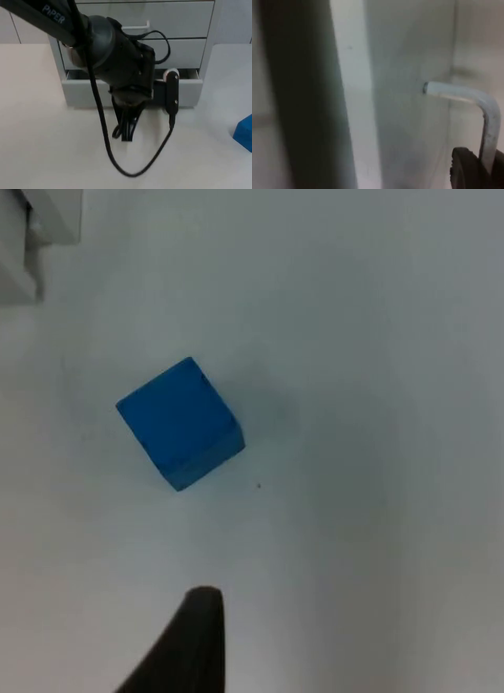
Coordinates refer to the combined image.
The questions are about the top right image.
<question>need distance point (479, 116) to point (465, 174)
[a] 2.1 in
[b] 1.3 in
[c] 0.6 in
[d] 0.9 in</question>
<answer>a</answer>
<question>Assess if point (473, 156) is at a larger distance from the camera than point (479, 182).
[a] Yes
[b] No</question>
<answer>a</answer>
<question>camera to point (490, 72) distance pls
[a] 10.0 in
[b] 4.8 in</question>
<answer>b</answer>
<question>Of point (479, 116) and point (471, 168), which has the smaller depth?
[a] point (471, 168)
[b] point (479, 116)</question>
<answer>a</answer>
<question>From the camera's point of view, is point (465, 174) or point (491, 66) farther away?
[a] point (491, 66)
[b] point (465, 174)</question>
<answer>a</answer>
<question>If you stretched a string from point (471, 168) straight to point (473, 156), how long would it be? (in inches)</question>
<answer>0.5 in</answer>
